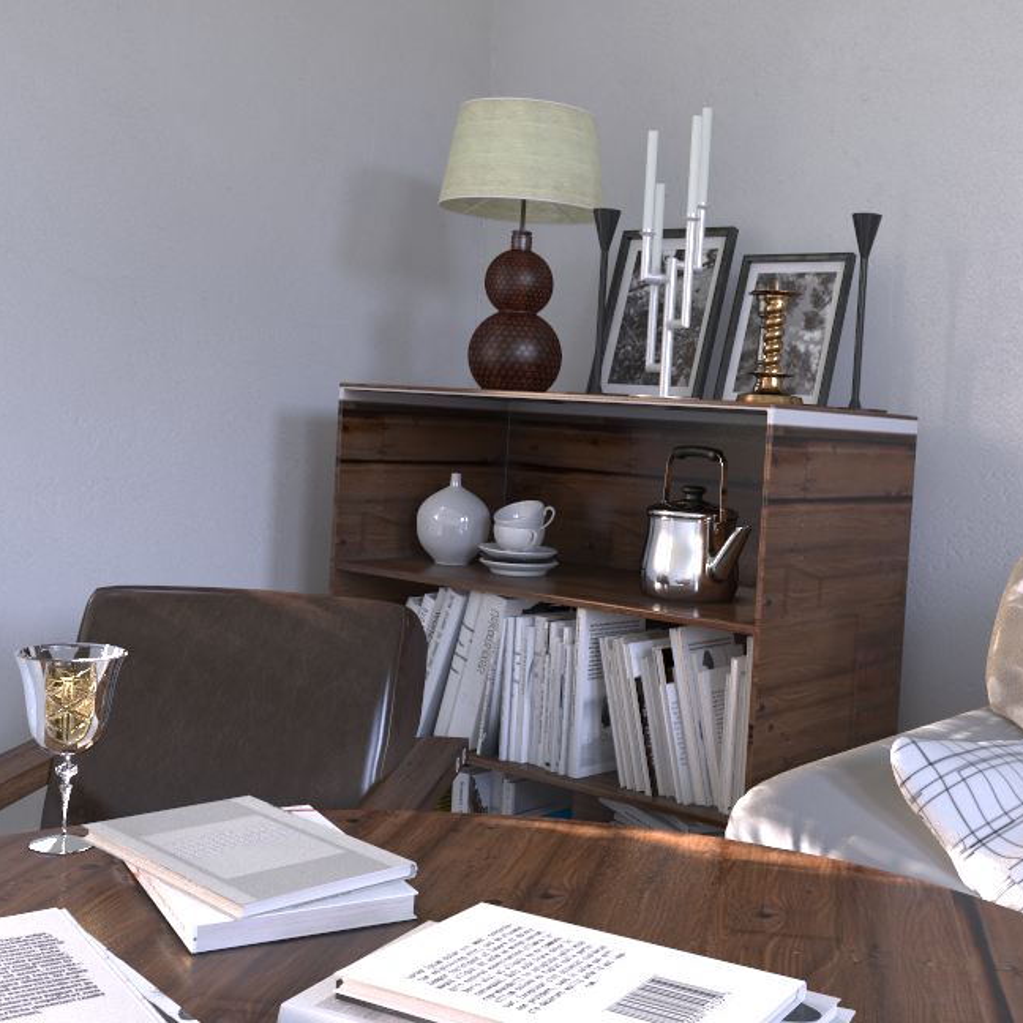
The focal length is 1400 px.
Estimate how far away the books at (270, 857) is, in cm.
99.0
